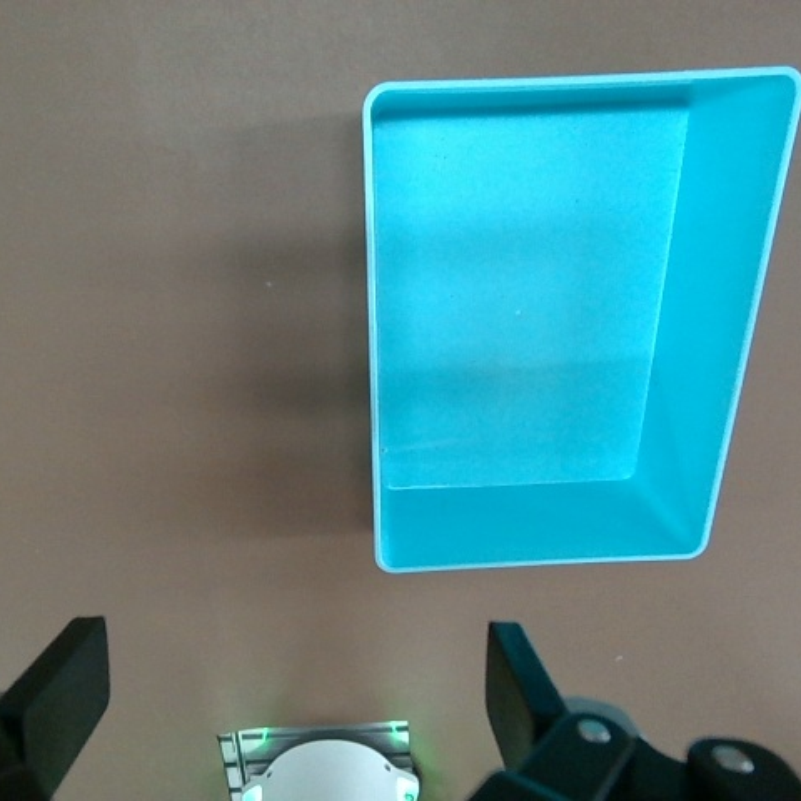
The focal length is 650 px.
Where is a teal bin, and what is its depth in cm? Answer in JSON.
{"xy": [569, 229], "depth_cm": 47.1}
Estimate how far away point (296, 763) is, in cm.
64.2
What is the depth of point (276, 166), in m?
0.450
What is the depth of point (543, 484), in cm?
55.1
